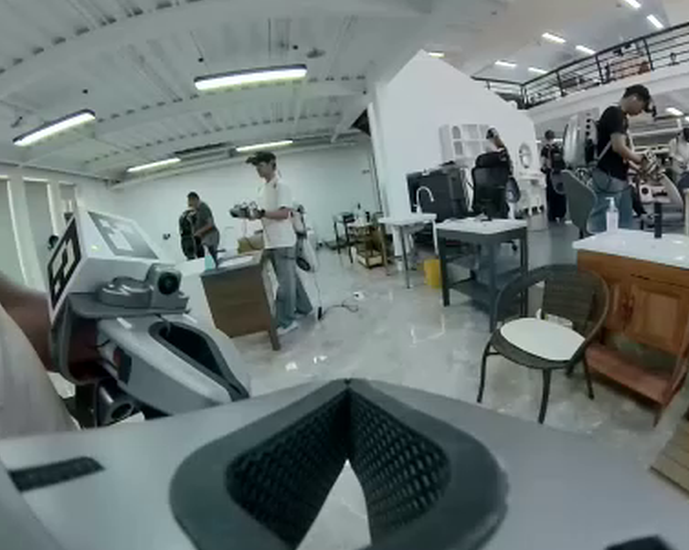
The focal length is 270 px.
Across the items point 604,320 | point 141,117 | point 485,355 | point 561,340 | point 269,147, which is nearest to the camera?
point 604,320

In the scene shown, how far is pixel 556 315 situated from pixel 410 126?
3841mm

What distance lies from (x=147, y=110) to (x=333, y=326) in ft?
13.228

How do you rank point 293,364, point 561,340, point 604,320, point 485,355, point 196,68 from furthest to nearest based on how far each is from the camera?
1. point 196,68
2. point 293,364
3. point 485,355
4. point 561,340
5. point 604,320

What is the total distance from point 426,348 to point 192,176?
5.573 m

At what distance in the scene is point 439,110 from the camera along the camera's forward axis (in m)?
4.354

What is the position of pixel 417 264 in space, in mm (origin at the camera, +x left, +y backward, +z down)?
(-1020, -3772, -147)

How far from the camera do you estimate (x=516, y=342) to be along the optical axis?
3.706 feet

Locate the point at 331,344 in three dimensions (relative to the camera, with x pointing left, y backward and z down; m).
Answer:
(0.107, -2.273, 0.578)

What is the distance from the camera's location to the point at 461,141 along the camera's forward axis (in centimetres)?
450.6

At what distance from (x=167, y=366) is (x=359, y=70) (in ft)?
14.166

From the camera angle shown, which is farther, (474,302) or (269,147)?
(269,147)

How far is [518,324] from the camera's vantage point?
126.2cm

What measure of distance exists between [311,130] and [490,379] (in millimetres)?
5464

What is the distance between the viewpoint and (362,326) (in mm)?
2501

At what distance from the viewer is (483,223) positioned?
6.752ft

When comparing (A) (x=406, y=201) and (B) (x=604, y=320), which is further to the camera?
(A) (x=406, y=201)

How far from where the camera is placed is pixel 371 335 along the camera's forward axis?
2314mm

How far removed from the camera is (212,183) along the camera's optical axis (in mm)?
5288

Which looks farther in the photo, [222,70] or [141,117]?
[141,117]

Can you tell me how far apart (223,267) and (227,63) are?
7.881 ft

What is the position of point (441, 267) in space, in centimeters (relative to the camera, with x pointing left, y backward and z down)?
(-90.1, -248.3, -6.1)

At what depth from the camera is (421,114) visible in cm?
417.6
